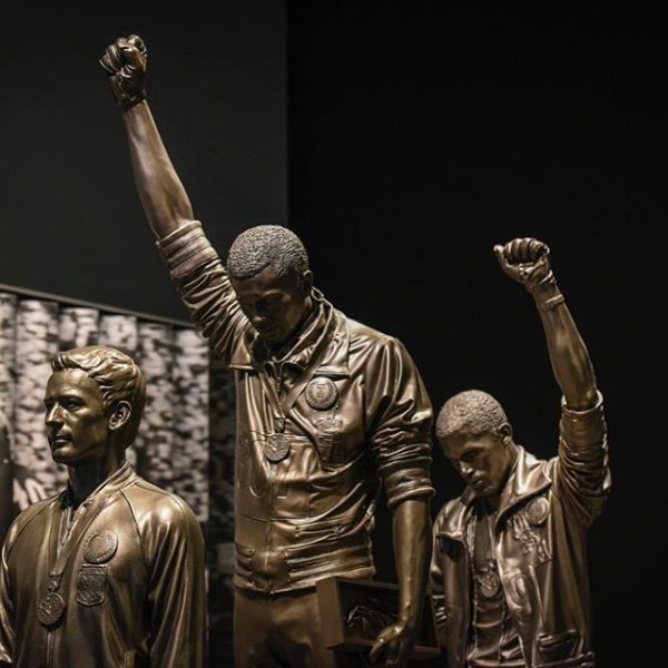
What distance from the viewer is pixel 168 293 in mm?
8477

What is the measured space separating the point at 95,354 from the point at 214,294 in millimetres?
538

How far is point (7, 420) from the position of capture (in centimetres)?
730

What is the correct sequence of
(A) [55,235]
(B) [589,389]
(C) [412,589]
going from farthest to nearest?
(A) [55,235], (B) [589,389], (C) [412,589]

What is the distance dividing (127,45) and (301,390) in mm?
1291

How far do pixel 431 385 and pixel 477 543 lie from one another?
1.74 m

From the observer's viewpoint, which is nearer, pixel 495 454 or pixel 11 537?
pixel 11 537

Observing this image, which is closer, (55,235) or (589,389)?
(589,389)

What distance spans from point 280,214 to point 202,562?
167 inches

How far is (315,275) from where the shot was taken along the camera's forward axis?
9.08 metres

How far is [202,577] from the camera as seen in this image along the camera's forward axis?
16.2 ft

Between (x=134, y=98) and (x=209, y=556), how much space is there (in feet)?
10.3

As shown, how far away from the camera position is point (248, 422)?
5211 mm

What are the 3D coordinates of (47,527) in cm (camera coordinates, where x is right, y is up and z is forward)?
(-80, -54, 502)

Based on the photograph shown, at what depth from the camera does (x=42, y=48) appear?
8.22 meters

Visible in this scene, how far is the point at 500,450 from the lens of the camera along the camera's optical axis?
7391mm

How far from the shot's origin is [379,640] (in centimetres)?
493

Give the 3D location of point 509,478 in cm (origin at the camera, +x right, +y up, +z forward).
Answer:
(72, -59, 737)

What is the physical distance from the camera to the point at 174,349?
8180 mm

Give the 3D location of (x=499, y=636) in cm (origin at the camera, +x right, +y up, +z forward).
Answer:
(65, -120, 712)

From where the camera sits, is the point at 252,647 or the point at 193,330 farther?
the point at 193,330

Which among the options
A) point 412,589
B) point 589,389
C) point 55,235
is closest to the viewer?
point 412,589

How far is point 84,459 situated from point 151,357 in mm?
3067
